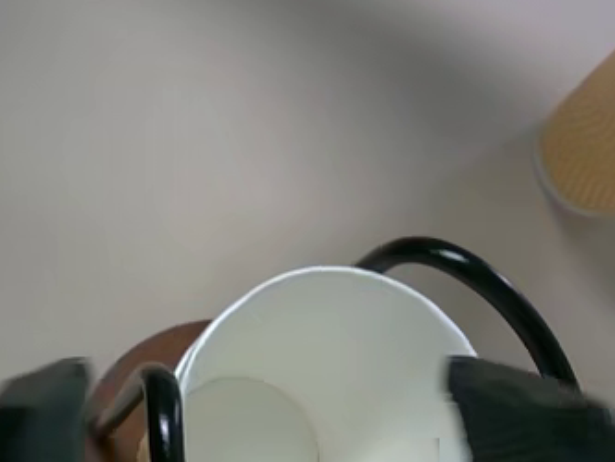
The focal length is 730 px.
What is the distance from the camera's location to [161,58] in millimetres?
297

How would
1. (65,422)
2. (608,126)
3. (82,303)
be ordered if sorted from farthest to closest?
(608,126), (82,303), (65,422)

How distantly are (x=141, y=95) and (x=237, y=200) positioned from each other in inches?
2.23

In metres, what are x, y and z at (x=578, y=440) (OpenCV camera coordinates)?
(0.029, 0.023, 0.082)

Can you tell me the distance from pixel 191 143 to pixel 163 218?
3.5cm

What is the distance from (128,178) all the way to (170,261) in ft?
0.12

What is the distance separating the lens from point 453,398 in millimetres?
104

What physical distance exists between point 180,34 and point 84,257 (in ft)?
0.35

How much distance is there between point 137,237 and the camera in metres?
0.27

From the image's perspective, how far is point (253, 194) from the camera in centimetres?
29.1

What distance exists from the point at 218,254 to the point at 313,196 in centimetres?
4.9

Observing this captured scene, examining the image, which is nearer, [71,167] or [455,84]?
[71,167]

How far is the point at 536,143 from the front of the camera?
34.9 centimetres

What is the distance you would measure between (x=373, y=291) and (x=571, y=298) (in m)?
0.19

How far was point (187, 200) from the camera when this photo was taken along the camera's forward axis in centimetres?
27.8

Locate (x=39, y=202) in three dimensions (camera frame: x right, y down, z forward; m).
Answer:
(-0.097, -0.011, 0.255)

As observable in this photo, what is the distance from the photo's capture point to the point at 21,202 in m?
0.25

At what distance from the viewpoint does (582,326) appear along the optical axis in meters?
0.33

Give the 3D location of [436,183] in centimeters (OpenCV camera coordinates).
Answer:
(5.4, -1.9, 32.8)

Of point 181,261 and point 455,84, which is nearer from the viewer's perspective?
point 181,261

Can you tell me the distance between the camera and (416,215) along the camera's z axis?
1.043 feet

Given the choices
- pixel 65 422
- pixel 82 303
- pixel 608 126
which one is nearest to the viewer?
pixel 65 422
